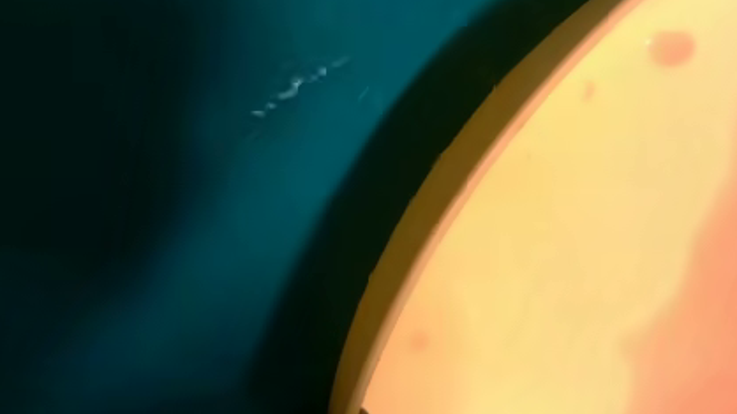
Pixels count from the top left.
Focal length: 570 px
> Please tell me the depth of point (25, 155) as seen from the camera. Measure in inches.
2.7in.
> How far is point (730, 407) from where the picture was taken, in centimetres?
14.2cm.
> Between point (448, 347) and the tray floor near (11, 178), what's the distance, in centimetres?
7.1cm.
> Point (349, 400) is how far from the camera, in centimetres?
8.6cm.
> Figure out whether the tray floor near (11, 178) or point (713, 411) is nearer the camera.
The tray floor near (11, 178).
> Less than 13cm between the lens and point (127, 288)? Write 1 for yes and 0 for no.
1
